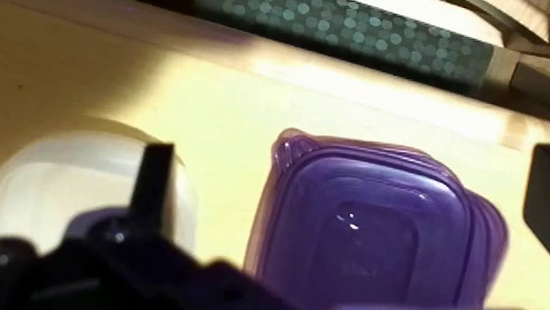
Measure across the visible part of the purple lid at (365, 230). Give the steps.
Actual span ~ 20.8 cm
Endpoints: (257, 213), (505, 252)
Span in pixels = sqrt((505 - 257)**2 + (252 - 213)**2) = 251 px
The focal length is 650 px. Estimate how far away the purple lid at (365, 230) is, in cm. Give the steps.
Distance = focal length * actual span / span in pixels = 650 * 20.8 / 251 = 53.9 cm
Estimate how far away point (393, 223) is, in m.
0.512
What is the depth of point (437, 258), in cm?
52.0
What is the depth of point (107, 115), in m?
0.539
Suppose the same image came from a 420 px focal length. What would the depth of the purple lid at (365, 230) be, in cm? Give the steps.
Distance = focal length * actual span / span in pixels = 420 * 20.8 / 251 = 34.8 cm
